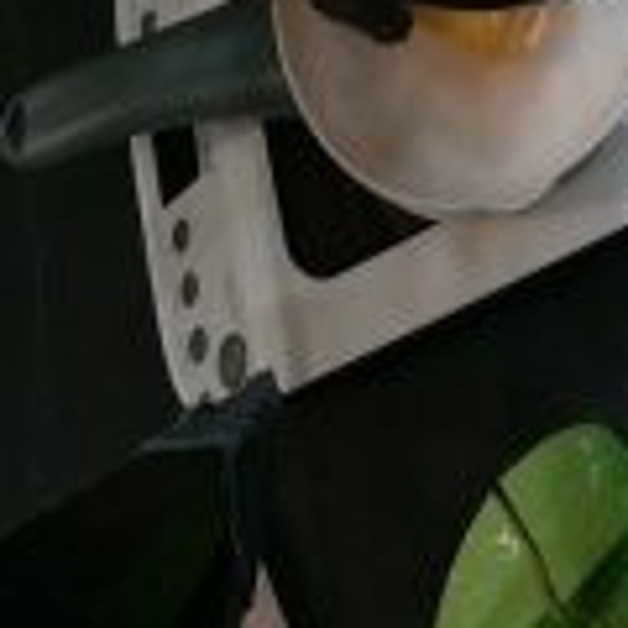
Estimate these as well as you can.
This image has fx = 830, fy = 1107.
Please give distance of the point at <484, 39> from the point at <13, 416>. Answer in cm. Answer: 22.4 cm
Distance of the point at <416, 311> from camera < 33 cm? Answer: yes
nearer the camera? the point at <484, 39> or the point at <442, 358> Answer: the point at <484, 39>
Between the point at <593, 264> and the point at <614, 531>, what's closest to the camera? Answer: the point at <614, 531>
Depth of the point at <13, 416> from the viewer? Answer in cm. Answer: 34.8 cm
